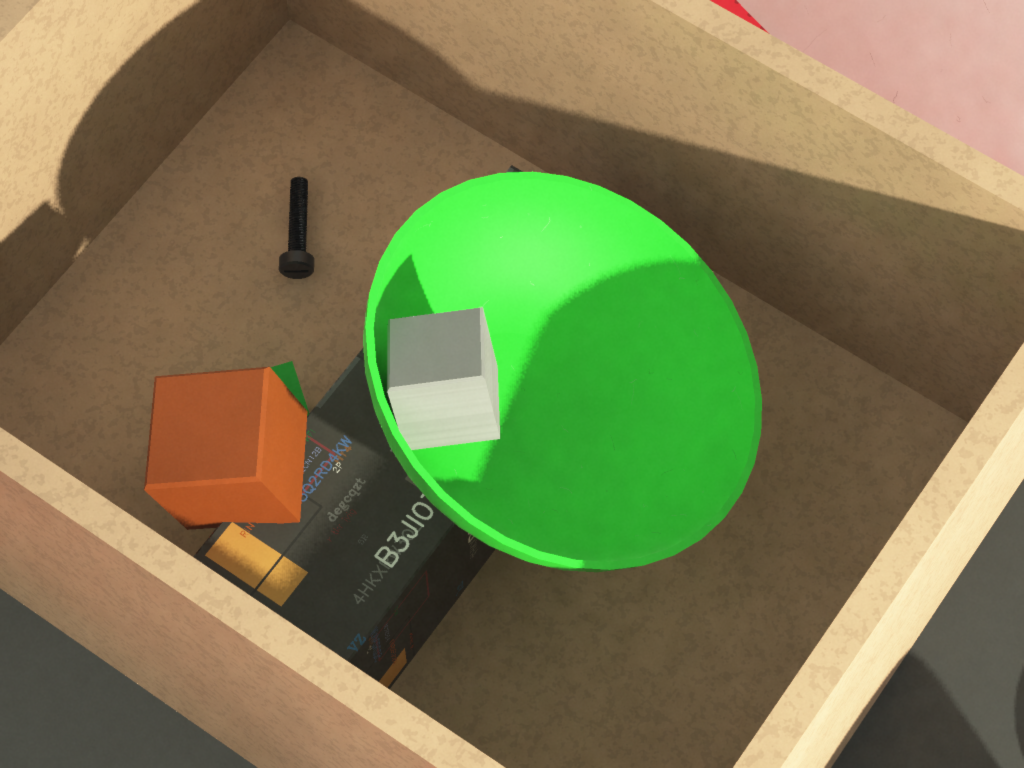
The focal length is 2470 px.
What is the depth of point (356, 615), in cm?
91.5
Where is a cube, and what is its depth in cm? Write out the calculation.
Position in the image: (443, 378)
Opposite edges: (434, 313), (450, 444)
Apparent size = sqrt((450 - 434)**2 + (444 - 313)**2) = 132 px
Physical size ~ 4.7 cm
Distance = focal length * physical size / apparent size = 2470 * 4.7 / 132 = 87.9 cm
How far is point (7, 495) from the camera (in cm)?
86.5
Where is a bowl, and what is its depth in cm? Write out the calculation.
Position in the image: (576, 372)
Opposite edges: (397, 231), (724, 517)
Apparent size = sqrt((724 - 397)**2 + (517 - 231)**2) = 434 px
Physical size ~ 15.9 cm
Distance = focal length * physical size / apparent size = 2470 * 15.9 / 434 = 90.5 cm
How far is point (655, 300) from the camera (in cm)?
96.0
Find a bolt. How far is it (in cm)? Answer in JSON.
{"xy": [296, 252], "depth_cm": 105.3}
